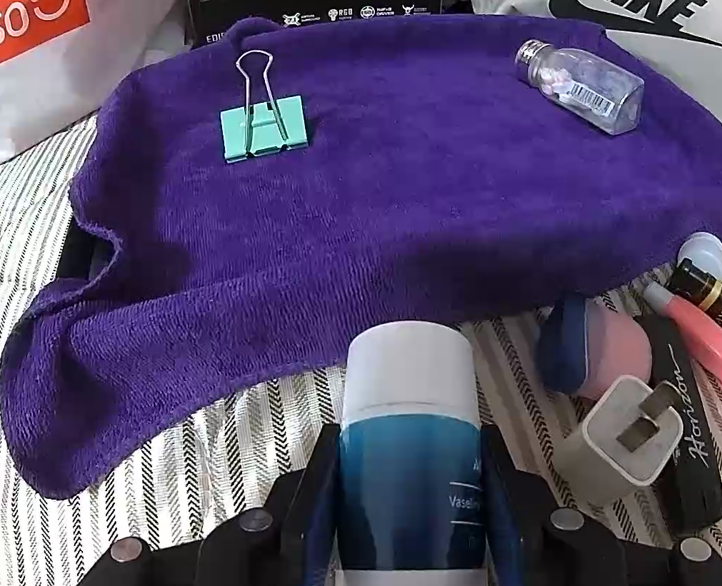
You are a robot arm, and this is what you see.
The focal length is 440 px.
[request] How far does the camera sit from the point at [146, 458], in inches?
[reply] about 5 in
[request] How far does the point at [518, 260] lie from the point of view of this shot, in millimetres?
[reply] about 128 mm
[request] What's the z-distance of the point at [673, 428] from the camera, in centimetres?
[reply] about 9 cm
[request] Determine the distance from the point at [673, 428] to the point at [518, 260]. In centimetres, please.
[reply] about 7 cm
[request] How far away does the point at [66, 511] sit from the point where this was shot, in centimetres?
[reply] about 11 cm
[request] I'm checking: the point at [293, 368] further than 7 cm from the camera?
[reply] yep
